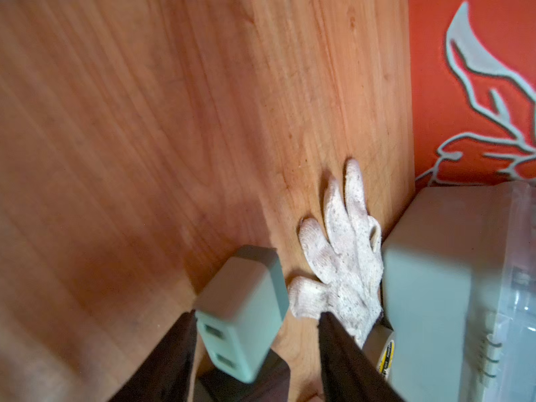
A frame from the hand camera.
how far sideways is the glove from the tool tip
Answer in a sentence.
For the fingers to line up with the glove, the hand should shift 86 millimetres to the right.

How far does the TCP still need to travel forward to reach the level of the glove? Answer in a sentence.
Projected onto the approach axis, the distance from the fingertips to the glove comes to 100 millimetres.

